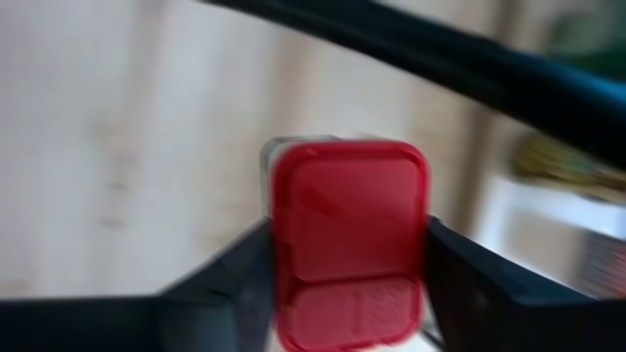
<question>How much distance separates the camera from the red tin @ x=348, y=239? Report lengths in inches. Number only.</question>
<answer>3.4</answer>
